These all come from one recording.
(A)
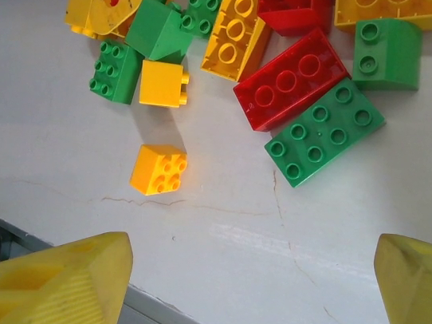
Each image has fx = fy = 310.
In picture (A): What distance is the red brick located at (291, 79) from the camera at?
7.3 inches
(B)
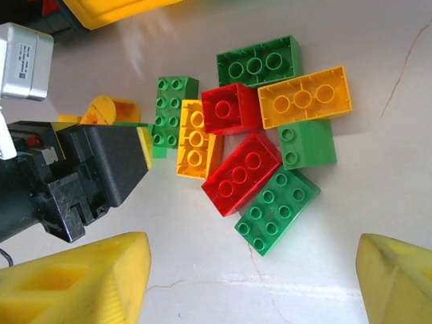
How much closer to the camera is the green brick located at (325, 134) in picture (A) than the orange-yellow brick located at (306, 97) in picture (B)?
1.9 inches
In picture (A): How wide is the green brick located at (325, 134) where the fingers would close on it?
1.2 inches
